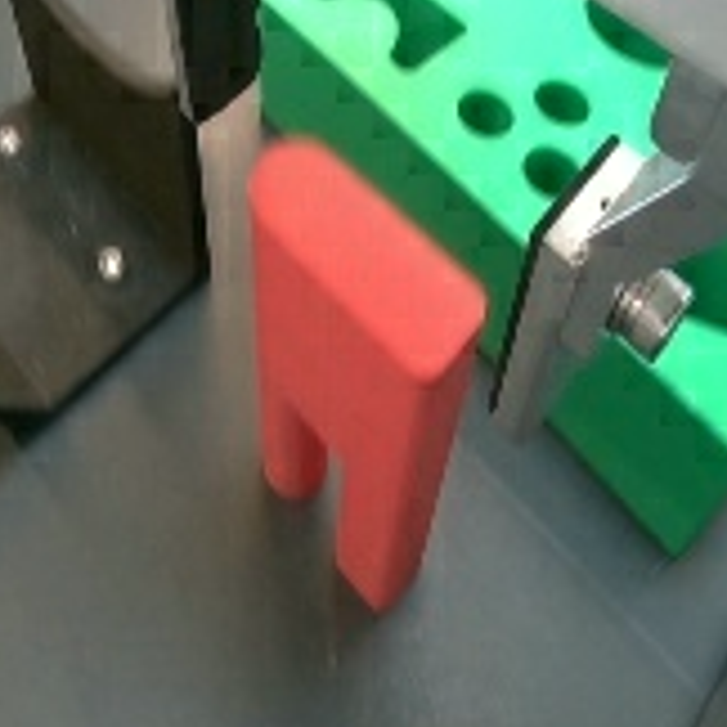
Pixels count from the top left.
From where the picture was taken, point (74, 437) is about 24.7 centimeters away.
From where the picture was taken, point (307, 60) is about 28.6 centimeters away.
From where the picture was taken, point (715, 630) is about 23.5 centimeters away.
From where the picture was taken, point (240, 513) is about 23.9 centimeters away.
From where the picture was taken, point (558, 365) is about 13.2 centimeters away.
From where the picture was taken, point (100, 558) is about 22.8 centimeters away.
